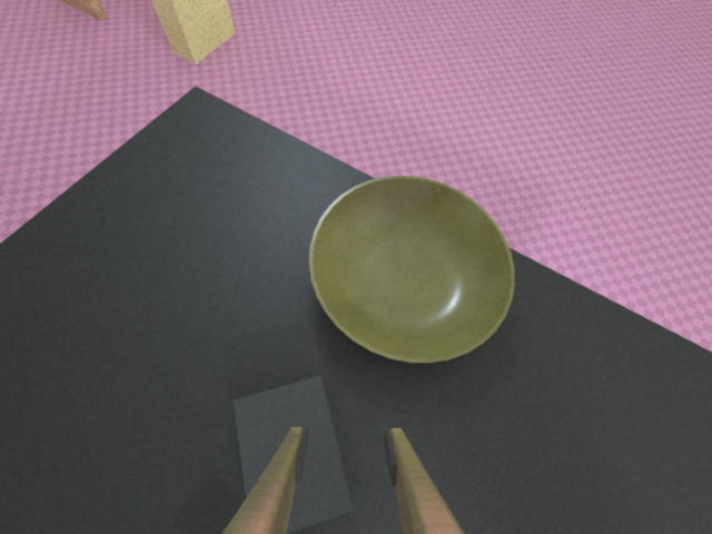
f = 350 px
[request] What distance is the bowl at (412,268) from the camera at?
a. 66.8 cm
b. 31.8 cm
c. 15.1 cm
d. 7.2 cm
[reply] b
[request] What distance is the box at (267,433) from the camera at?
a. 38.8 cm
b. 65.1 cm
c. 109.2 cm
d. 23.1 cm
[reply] d
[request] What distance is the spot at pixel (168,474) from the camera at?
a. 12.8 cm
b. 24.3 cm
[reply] b
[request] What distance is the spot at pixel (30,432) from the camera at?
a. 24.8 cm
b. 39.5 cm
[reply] a
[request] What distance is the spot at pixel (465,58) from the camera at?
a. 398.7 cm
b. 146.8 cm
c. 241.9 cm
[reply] b
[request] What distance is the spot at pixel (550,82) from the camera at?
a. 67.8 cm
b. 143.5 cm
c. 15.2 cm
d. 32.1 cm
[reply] b
